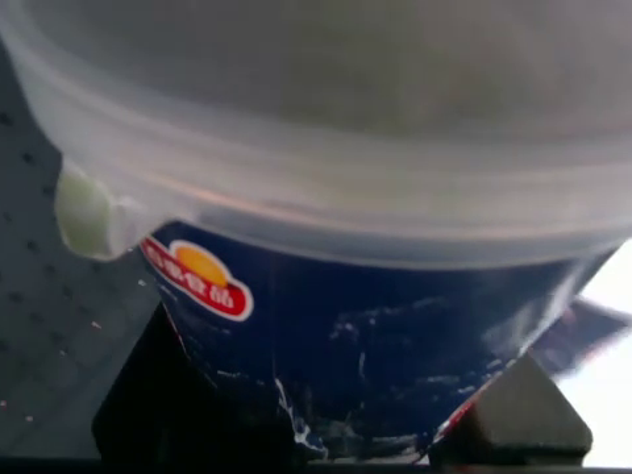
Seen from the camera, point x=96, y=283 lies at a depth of 0.300 m.
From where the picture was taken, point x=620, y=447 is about 0.487 m away.
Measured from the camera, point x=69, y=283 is 0.279 m away.
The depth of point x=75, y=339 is 0.301 m.
